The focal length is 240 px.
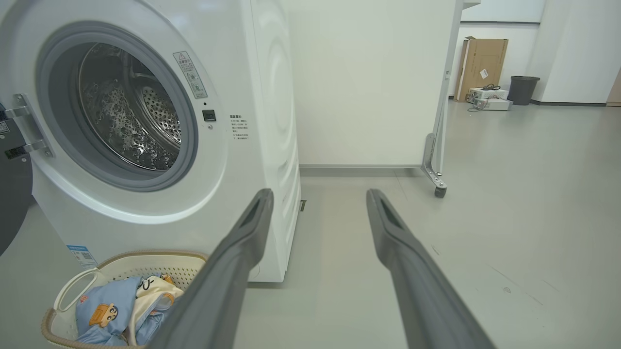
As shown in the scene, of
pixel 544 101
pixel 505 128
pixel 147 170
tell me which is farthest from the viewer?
pixel 544 101

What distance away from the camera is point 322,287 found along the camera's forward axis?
645mm

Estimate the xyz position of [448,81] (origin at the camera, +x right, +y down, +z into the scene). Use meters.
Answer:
(0.548, -0.430, 0.929)

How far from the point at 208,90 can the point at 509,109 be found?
293.6cm

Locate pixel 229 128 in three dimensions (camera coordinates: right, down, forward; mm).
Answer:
(-140, -110, 427)

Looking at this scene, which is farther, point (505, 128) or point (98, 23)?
point (505, 128)

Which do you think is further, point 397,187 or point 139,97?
point 397,187

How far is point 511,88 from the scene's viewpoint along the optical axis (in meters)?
2.484

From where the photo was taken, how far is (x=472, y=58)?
97.98 inches

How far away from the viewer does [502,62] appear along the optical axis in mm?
2456

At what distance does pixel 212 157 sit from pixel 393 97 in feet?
2.593

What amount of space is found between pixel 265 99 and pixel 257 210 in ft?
1.376

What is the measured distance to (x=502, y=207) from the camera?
930 mm

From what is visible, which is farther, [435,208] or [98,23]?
[435,208]

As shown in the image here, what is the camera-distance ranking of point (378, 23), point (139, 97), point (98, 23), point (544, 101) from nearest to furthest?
point (98, 23) → point (139, 97) → point (378, 23) → point (544, 101)

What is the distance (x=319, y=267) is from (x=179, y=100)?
54.5 centimetres

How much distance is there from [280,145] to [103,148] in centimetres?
41.7

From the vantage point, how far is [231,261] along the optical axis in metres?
0.074

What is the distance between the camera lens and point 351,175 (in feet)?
3.992

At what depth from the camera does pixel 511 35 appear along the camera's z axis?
94.16 inches

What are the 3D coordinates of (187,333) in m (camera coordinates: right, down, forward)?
(-0.028, 0.033, 0.054)

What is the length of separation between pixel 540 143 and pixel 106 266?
2258 millimetres

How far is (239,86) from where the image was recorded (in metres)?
0.393
